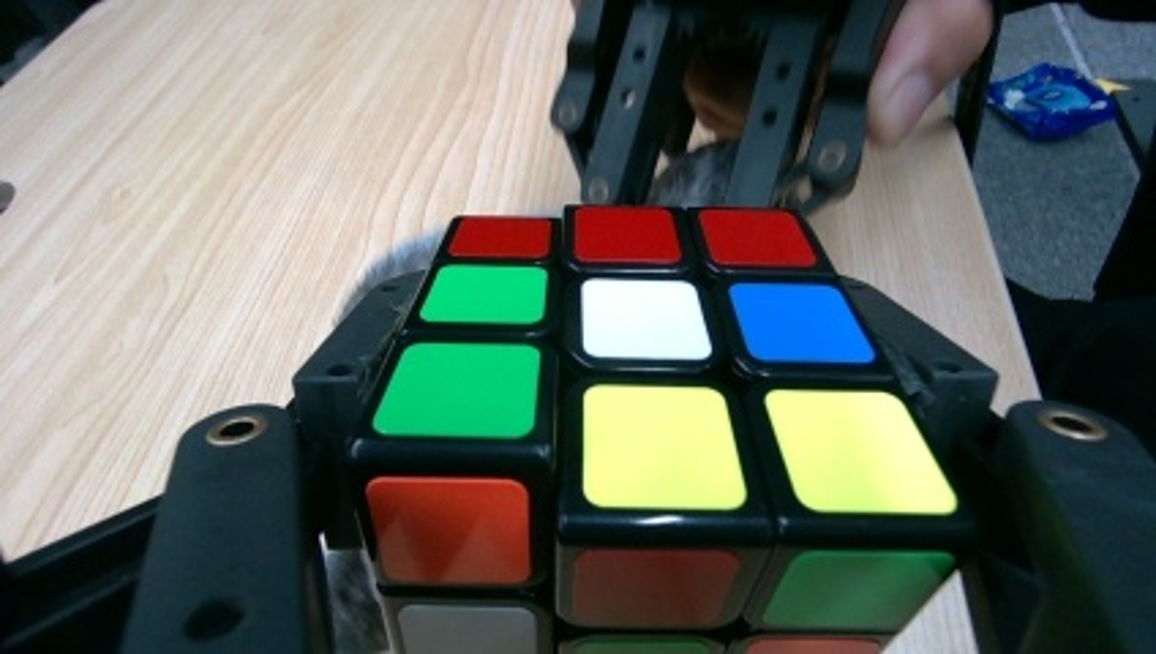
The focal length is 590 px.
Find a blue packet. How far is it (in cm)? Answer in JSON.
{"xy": [1051, 102], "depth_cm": 114.6}
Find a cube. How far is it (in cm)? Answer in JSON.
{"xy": [642, 396], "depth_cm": 7.3}
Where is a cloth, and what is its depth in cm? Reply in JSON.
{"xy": [696, 170], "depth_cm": 14.3}
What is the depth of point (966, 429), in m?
0.077
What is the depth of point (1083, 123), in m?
1.134
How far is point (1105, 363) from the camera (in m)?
0.261
